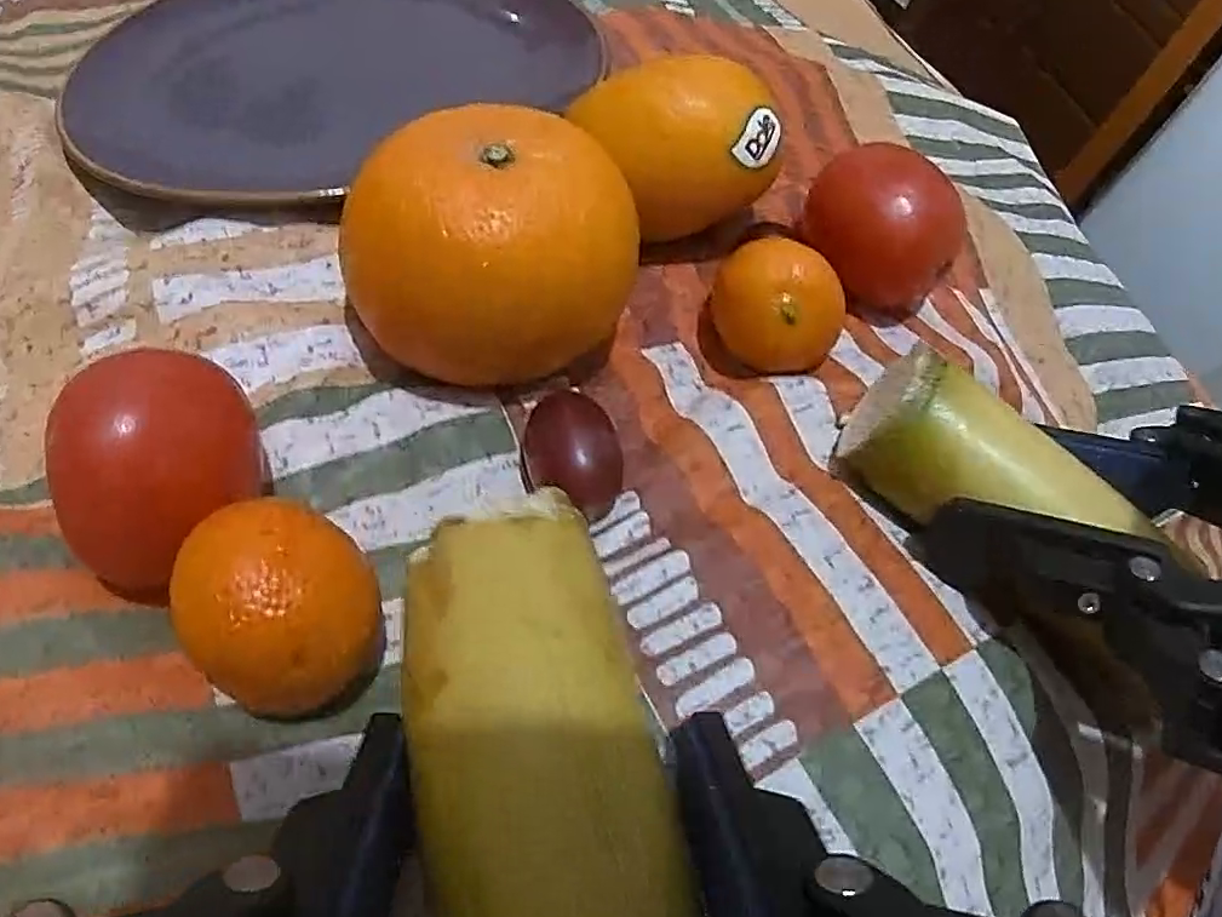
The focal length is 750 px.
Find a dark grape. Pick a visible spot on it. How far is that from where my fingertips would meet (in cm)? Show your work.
Where the fingertips would meet: pixel (551, 737), depth: about 13.1 cm
Dark grape: pixel (572, 446), depth: about 14.4 cm
Ahead = object depth - fingertip depth = 14.4 - 13.1 = 1.3 cm
Right of the fingertips: about 0.4 cm
Down from the fingertips: about -5.4 cm
Straight-line distance = sqrt(ahead^2 + right^2 + down^2) = sqrt(1.3^2 + 0.4^2 + (-5.4)^2) = 5.6 cm
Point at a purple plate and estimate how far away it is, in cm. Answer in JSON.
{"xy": [333, 76], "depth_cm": 21.2}
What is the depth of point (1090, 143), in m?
0.87
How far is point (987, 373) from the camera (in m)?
0.19
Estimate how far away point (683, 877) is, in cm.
9.3
